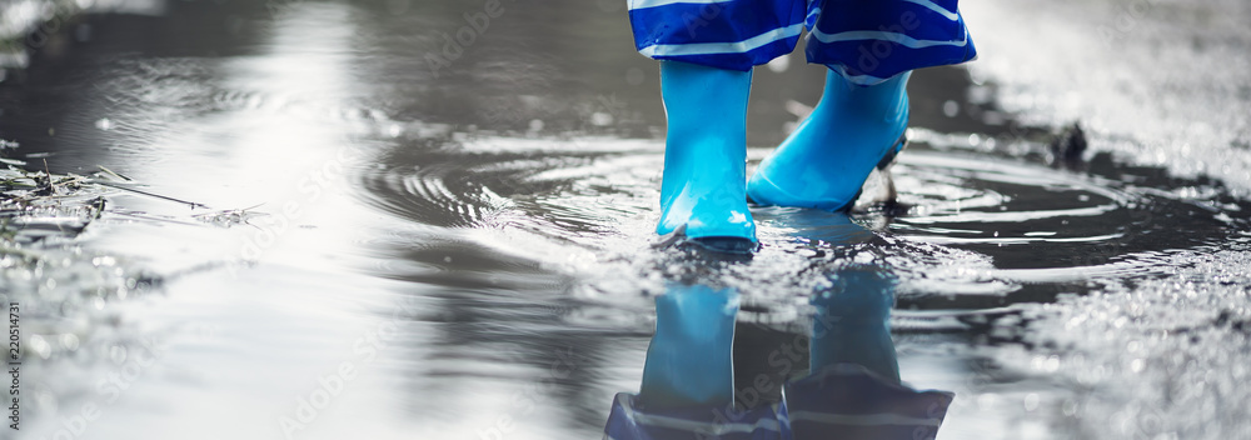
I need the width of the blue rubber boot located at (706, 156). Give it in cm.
7

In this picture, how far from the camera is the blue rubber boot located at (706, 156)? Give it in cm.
144

